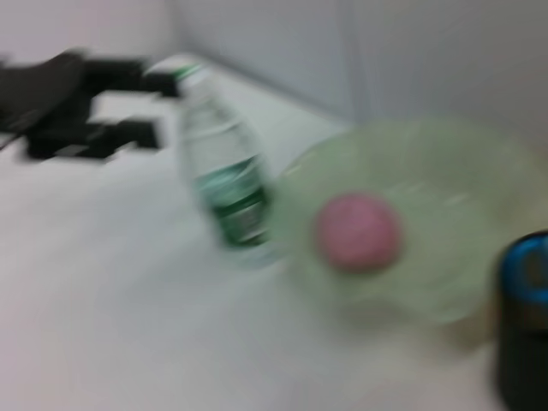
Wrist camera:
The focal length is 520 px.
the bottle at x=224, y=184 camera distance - 388 mm.
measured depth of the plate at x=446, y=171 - 456 mm.
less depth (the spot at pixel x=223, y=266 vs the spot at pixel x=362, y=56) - The spot at pixel x=223, y=266.
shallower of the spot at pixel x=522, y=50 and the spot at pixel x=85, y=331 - The spot at pixel x=522, y=50.
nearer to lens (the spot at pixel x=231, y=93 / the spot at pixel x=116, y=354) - The spot at pixel x=116, y=354.
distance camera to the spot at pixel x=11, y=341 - 444 mm.
